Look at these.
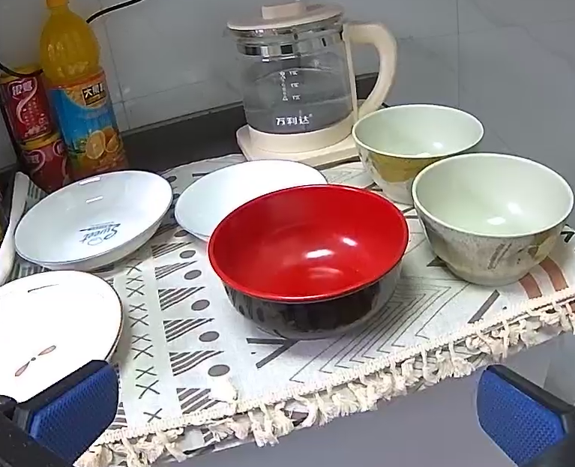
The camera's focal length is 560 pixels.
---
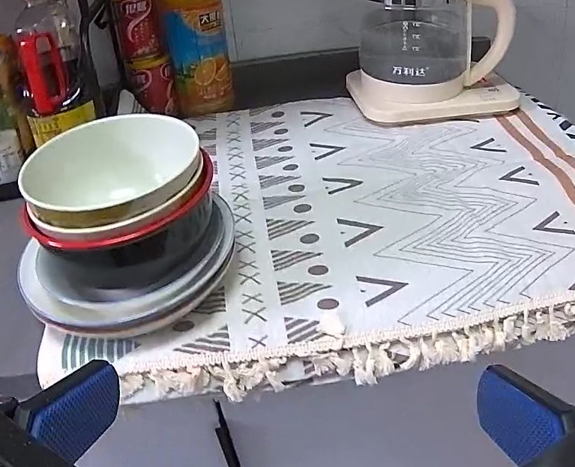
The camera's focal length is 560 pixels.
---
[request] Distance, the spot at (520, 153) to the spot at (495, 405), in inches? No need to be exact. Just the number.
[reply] 22
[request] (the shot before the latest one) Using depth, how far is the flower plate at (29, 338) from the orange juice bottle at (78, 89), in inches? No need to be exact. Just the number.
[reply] 13
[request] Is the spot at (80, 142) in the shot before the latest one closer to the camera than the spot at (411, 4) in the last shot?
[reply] No.
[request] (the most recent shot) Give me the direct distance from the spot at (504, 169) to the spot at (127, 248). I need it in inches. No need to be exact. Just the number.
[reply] 16
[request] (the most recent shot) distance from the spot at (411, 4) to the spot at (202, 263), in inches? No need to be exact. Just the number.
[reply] 16
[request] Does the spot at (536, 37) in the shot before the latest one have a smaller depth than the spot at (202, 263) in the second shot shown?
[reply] No.
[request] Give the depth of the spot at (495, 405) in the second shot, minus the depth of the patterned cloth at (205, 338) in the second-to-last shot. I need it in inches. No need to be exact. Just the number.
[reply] -14
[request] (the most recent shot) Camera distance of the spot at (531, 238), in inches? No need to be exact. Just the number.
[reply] 19
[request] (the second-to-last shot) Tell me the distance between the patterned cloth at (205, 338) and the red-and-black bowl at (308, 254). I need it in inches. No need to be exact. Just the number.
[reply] 5
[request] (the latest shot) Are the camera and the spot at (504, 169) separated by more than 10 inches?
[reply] Yes.
